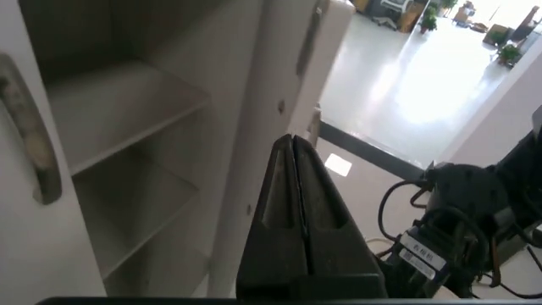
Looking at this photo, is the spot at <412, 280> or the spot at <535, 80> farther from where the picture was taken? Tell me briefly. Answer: The spot at <535, 80>.
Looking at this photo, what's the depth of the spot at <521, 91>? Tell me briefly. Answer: 101.1 cm from the camera.
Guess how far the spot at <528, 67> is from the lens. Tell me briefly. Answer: Estimated at 98.2 cm.
